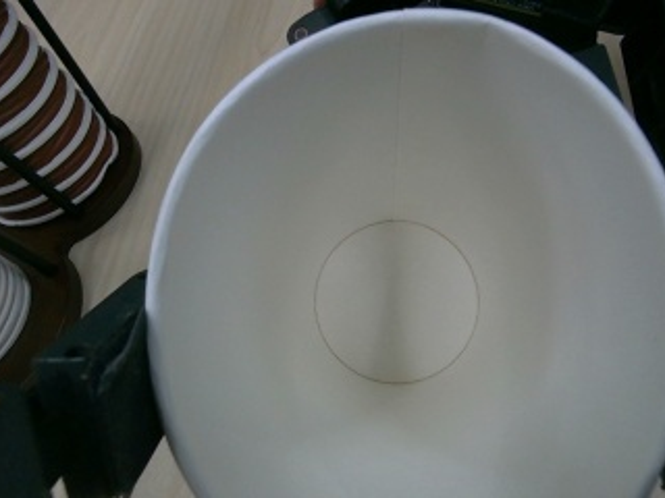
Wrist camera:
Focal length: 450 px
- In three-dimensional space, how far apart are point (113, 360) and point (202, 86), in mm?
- 296 millimetres
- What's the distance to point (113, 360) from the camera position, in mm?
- 66 millimetres
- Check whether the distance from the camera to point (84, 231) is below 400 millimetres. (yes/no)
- yes
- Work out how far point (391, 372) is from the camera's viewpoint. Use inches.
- 5.3 inches
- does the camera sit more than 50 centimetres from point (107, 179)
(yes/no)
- no
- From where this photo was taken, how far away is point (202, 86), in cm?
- 32.4 centimetres
